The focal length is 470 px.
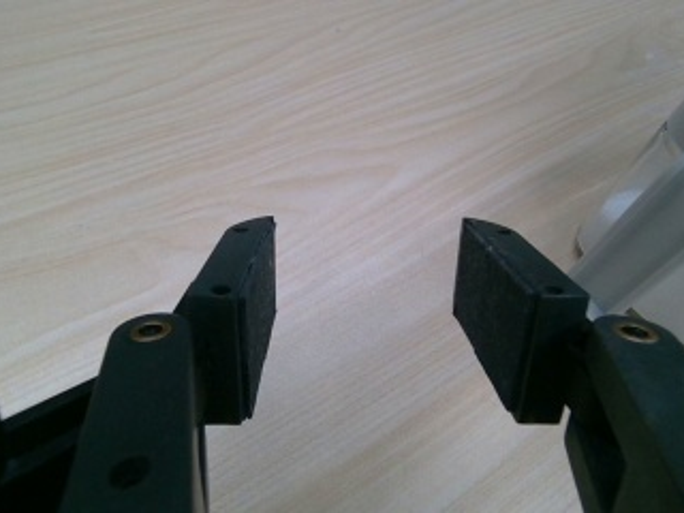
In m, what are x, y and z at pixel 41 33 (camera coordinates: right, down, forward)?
(-0.180, -0.134, 0.274)

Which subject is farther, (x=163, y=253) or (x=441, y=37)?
(x=441, y=37)

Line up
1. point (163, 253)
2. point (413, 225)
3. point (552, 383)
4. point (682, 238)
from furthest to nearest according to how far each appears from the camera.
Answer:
point (413, 225) > point (163, 253) > point (682, 238) > point (552, 383)

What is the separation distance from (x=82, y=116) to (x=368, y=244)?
0.16 m

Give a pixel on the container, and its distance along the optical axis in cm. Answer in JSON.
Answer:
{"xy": [674, 266], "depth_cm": 14.3}

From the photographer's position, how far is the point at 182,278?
18.8cm

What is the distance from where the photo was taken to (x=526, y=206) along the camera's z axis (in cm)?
23.2

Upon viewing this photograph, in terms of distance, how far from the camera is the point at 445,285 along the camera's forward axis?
7.84 inches

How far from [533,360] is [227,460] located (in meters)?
0.11

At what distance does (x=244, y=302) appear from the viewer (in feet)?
0.27

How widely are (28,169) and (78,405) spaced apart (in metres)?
0.18

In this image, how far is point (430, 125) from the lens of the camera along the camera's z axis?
261mm

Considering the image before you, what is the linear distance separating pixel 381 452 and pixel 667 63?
1.135ft

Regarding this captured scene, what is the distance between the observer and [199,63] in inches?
10.72

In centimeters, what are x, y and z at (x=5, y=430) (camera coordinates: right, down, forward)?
(-4.8, 2.5, 6.5)

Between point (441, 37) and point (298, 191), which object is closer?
point (298, 191)

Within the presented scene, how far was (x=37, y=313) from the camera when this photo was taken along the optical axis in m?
0.17

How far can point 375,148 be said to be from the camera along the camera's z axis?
245 mm
